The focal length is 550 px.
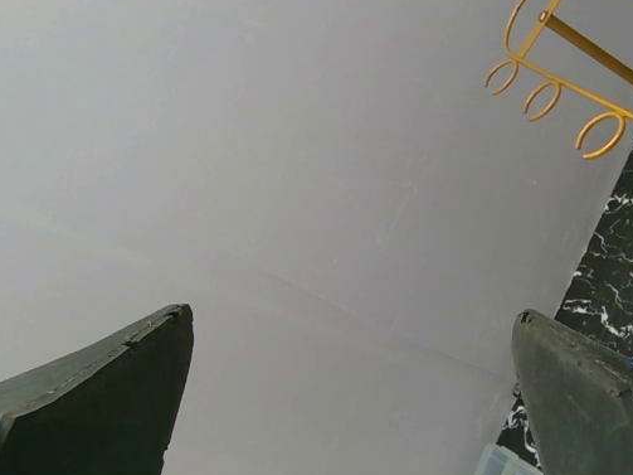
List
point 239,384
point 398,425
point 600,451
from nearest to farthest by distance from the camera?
point 600,451, point 239,384, point 398,425

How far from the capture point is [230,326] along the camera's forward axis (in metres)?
0.62

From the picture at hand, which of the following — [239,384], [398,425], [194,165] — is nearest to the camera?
[194,165]

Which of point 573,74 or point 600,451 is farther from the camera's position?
point 573,74

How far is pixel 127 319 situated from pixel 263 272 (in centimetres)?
15.1

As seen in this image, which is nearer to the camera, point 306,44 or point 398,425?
point 306,44

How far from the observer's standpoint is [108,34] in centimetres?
55.1

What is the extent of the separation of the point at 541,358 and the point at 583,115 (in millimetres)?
687

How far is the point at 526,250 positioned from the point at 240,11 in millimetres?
457

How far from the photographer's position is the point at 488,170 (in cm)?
67.9

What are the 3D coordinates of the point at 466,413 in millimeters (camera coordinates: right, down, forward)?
(205, 240, 718)

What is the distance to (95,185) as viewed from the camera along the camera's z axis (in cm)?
56.5

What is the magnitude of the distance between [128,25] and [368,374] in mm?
468

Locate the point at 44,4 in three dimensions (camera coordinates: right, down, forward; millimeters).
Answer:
(-254, -219, 535)

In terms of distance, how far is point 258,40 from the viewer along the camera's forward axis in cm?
58.6

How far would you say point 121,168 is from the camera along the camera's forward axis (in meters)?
0.57

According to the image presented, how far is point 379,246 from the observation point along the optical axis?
65.2cm

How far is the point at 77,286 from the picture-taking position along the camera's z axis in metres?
0.57

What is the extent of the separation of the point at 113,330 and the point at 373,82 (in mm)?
393

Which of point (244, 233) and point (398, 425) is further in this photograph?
point (398, 425)

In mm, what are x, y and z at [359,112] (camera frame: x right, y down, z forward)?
(50, -142, 624)

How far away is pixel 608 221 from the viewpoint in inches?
28.19

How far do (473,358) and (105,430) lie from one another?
66.9 cm
